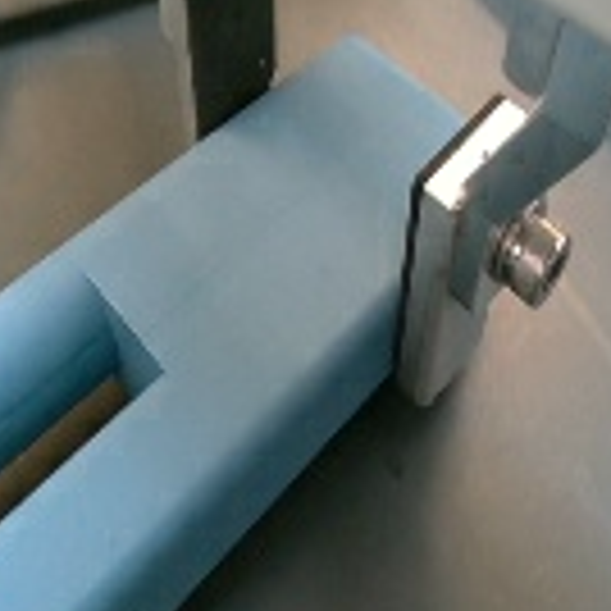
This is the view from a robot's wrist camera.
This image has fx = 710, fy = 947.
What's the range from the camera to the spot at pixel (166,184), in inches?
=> 5.8
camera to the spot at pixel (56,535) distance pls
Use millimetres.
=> 107
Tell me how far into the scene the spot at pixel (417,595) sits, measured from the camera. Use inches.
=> 4.8
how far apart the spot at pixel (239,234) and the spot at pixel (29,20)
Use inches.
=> 4.0
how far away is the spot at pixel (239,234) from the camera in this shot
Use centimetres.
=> 14.0
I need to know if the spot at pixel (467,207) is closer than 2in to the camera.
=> No
